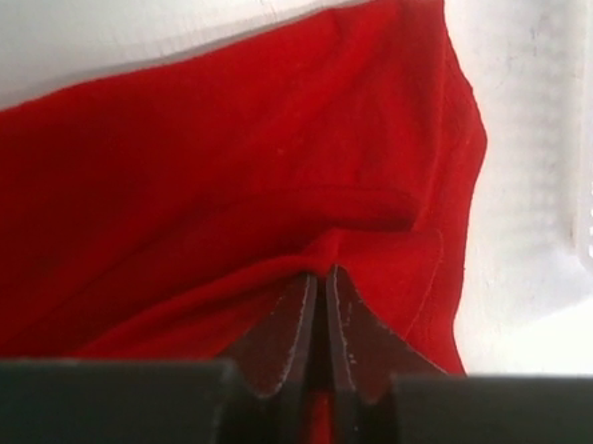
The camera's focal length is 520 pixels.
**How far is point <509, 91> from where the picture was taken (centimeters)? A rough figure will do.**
23 centimeters

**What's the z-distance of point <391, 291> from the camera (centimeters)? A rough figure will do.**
19 centimeters

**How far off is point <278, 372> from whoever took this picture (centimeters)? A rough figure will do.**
8 centimeters

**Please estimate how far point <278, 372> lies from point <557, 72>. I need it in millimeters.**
220 millimeters

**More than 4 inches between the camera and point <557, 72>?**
yes

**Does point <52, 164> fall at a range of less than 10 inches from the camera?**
yes

